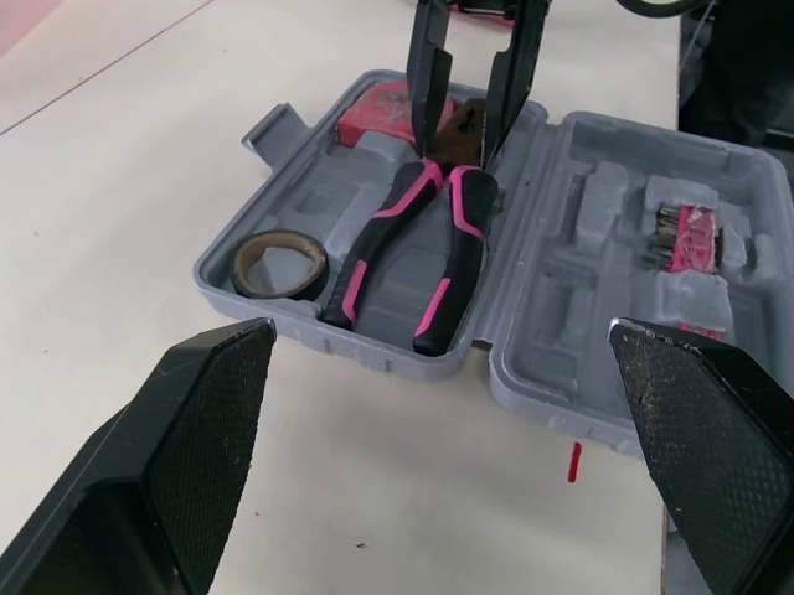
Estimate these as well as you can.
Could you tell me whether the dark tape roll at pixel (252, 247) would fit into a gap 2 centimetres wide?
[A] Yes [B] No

B

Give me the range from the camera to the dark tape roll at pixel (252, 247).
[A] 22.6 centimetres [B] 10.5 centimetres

A

